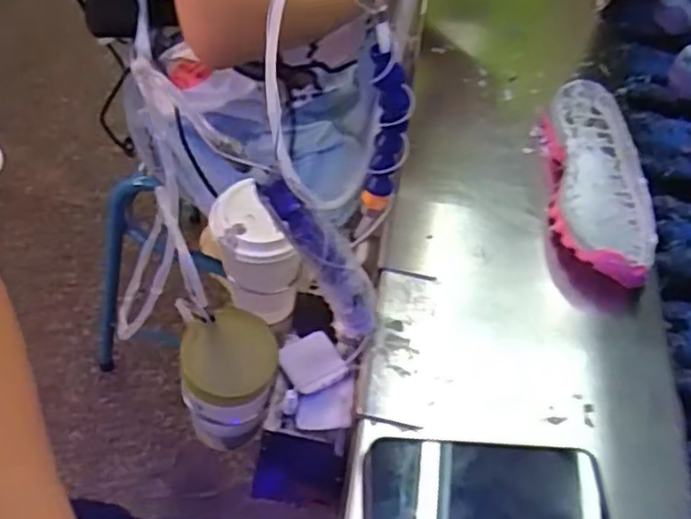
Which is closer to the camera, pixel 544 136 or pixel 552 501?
pixel 552 501

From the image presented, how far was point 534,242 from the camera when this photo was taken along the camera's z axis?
2.058 ft

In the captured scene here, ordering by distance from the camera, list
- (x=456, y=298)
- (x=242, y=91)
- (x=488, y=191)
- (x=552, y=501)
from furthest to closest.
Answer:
(x=242, y=91)
(x=488, y=191)
(x=456, y=298)
(x=552, y=501)

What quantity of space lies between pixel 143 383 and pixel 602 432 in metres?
0.98

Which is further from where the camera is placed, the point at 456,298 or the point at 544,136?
the point at 544,136

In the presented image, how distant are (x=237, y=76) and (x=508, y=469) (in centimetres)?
48.6

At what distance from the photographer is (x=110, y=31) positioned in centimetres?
77.3

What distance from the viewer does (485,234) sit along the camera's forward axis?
2.044 ft

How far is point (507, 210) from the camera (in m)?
0.64

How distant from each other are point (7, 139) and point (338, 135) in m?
1.37

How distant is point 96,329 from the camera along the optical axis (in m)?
1.36

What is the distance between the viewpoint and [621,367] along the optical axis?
55.7 cm

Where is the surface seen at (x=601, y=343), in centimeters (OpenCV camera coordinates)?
(21.5, 7.0, 57.6)

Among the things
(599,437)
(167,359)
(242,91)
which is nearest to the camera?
(599,437)

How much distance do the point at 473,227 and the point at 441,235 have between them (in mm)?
37

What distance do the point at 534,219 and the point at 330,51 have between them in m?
0.31

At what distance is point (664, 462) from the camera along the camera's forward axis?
0.51 m

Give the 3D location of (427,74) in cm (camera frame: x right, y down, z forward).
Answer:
(11.2, -25.2, 93.4)

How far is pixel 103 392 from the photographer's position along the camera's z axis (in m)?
1.28

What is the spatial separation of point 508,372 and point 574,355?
0.217 ft

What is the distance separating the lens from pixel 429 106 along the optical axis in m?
0.92

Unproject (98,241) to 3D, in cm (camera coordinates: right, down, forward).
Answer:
(-55.4, -4.1, 153.6)

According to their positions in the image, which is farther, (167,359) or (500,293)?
(167,359)
